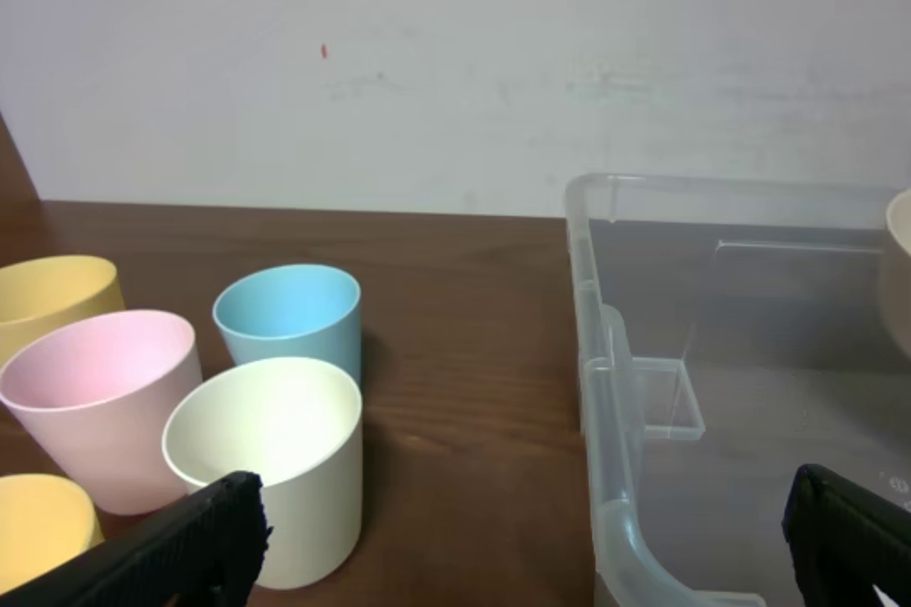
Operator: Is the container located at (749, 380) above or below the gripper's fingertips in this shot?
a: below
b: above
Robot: b: above
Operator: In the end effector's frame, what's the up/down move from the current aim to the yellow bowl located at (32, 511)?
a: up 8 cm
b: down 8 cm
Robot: b: down 8 cm
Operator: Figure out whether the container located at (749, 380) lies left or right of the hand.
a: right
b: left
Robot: a: right
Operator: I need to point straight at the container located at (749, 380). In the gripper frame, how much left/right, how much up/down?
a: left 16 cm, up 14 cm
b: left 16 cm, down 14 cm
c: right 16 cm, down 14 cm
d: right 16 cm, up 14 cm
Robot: c: right 16 cm, down 14 cm
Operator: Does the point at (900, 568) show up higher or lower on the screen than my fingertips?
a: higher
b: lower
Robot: b: lower
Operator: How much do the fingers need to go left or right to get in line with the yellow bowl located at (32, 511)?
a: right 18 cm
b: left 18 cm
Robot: b: left 18 cm
